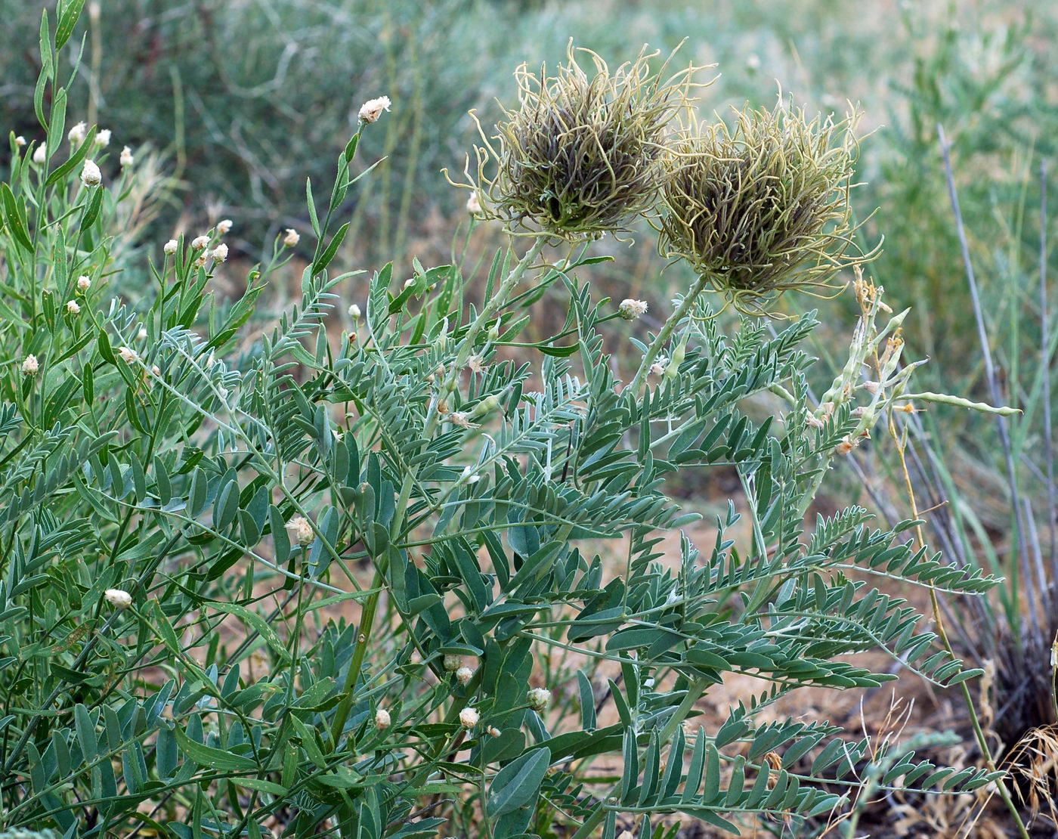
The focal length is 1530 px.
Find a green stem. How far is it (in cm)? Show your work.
Location: (666, 332)
Endpoints: (629, 388), (703, 277)
Size in pixels = √((703 - 629)² + (388 - 277)²) = 133 px
Real size ≈ 3.7 cm
Distance from the camera = focal length × real size / size in pixels = 1530 × 3.7 / 133 = 42.6 cm
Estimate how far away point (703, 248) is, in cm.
42.2
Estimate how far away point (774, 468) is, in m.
0.431
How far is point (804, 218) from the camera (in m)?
0.420
